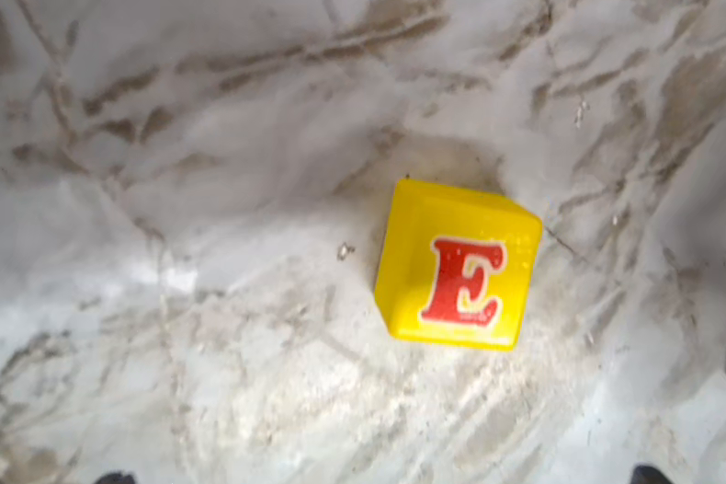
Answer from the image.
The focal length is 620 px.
- measured depth of the block at pixel 459,247: 12.6 cm.
- grip width for the block at pixel 459,247: 3.1 cm.
